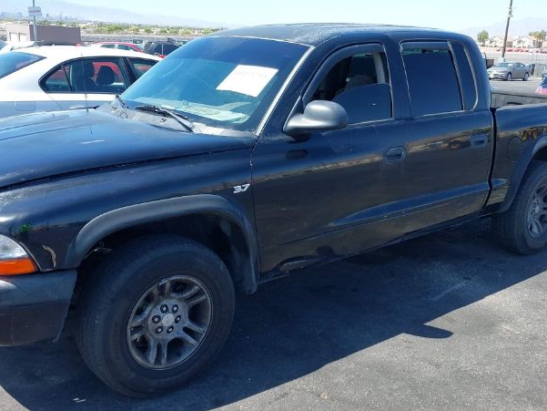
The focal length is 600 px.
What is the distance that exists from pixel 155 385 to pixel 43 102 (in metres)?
4.56

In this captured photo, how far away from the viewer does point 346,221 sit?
380 cm

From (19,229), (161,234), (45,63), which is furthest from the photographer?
(45,63)

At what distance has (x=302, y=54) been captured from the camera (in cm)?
365

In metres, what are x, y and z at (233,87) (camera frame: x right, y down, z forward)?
(-0.24, -0.72, 3.69)

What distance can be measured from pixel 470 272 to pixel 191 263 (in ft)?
9.34

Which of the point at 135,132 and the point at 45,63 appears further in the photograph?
the point at 45,63

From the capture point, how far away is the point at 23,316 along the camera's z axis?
8.81ft

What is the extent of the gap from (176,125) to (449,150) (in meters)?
2.01

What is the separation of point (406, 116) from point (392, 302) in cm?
135

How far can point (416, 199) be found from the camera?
421 centimetres

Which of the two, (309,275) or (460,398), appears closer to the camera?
(460,398)

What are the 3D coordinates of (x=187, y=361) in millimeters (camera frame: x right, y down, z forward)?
(-461, 830, 3210)

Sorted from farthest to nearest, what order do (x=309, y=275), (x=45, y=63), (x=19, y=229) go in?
1. (x=45, y=63)
2. (x=309, y=275)
3. (x=19, y=229)

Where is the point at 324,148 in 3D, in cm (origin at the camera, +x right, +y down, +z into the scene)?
(30, -34, 360)

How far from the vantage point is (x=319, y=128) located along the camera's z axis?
333 centimetres

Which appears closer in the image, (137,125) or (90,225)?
(90,225)

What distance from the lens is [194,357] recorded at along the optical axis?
10.6 ft

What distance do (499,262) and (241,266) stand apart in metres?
2.88

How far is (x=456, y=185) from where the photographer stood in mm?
4500

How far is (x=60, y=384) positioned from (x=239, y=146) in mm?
1608

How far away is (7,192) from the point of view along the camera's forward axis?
8.93 ft

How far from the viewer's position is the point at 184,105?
12.3 feet
